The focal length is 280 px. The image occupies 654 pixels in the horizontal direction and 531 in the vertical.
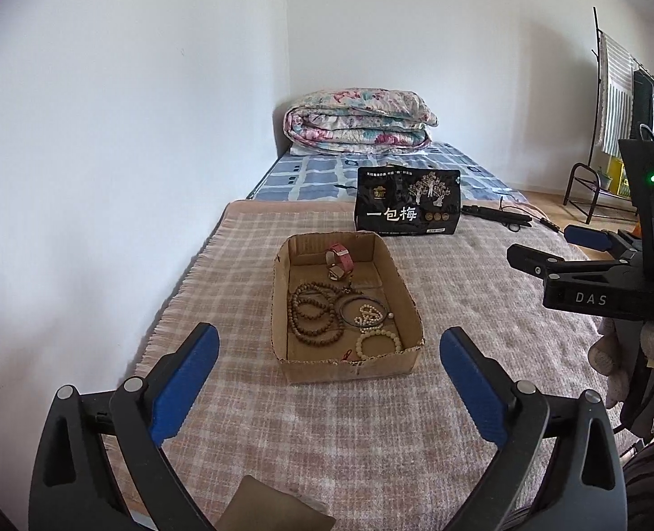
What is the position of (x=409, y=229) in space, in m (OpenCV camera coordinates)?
(0.180, -0.078, 0.583)

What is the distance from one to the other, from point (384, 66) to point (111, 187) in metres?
1.67

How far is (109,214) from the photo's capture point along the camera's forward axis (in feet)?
0.96

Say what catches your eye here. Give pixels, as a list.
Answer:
- cardboard box (401, 276)

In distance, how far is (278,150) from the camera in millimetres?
1275

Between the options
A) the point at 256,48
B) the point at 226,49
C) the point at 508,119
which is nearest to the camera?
the point at 226,49

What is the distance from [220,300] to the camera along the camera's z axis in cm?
43.3

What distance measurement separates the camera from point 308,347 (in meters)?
0.36

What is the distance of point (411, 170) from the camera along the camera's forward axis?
1.748 ft

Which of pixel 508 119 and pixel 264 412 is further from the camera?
pixel 508 119

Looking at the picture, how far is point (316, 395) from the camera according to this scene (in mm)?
307

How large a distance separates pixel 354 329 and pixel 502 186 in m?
0.95

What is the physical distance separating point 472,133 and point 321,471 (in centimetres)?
200.6

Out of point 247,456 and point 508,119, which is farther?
point 508,119

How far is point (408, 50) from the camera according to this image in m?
1.27

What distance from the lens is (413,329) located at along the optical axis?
1.065 feet

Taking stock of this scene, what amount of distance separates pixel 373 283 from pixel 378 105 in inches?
39.25

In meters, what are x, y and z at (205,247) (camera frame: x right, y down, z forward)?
(-0.282, -0.040, 0.598)
